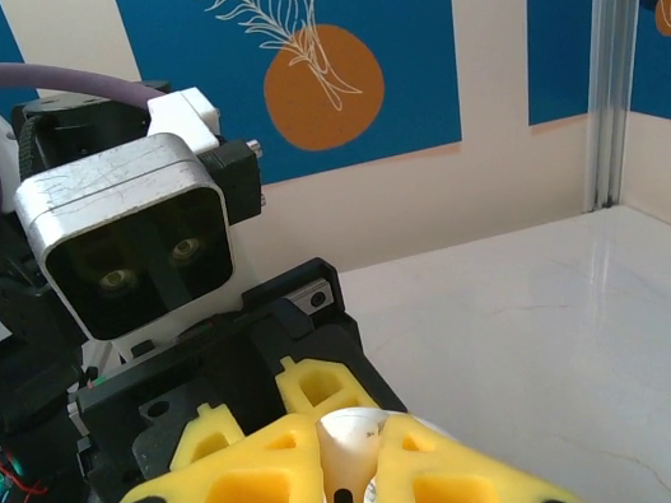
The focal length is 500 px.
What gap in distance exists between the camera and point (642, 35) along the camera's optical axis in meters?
0.675

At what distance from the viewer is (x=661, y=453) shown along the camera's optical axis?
0.356 metres

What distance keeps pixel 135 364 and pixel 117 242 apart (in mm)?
55

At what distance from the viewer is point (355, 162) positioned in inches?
28.31

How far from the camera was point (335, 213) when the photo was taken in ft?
2.438

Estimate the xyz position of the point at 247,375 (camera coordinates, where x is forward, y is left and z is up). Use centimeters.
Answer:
(16.0, 2.8, -4.0)

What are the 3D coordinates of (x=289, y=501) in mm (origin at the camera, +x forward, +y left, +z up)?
(63, 6, -32)

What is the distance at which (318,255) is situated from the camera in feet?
2.508

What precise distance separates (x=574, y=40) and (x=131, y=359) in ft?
2.493

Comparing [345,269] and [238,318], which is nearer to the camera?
[238,318]

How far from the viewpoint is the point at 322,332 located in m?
0.153

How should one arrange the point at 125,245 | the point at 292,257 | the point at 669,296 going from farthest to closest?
the point at 292,257 → the point at 669,296 → the point at 125,245

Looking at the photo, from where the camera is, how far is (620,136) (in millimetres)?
752

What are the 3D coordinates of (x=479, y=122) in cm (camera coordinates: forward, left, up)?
(73.1, -21.1, 18.8)

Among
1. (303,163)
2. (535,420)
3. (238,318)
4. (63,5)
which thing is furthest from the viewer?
(303,163)

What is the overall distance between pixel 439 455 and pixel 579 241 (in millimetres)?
671

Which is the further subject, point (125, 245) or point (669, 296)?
point (669, 296)

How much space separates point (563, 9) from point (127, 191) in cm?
75.2

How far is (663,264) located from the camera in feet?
1.908

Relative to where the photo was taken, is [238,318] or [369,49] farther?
[369,49]

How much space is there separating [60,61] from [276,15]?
0.265m

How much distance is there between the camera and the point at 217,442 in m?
0.130

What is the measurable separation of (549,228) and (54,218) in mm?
715
